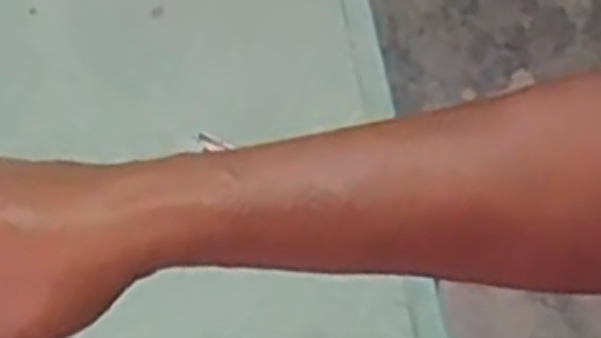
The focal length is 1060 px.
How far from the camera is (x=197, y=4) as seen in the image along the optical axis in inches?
28.10

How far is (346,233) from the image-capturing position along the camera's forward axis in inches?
15.48

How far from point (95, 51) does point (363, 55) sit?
0.581ft

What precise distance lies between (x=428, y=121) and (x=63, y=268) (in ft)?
0.486

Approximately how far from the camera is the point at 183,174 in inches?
15.65

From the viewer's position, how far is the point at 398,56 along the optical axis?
5.601 feet

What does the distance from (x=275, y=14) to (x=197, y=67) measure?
0.063 meters

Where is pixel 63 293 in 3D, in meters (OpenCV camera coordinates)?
(-0.087, 0.046, 0.388)

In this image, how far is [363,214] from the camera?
0.388m

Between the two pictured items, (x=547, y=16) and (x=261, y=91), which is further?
(x=547, y=16)

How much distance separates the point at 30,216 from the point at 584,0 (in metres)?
1.554

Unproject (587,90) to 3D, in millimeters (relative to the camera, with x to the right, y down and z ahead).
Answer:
(105, -29, 392)

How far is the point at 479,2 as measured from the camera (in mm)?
1770

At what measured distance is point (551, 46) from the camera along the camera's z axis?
1741 mm

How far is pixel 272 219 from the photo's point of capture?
1.272 feet

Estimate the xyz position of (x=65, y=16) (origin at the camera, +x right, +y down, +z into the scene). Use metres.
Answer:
(-0.158, -0.102, 0.708)

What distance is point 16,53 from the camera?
2.270ft

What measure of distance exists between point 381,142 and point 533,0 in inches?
57.25

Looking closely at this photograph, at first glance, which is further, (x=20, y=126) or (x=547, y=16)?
(x=547, y=16)

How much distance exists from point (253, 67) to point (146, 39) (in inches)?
2.99
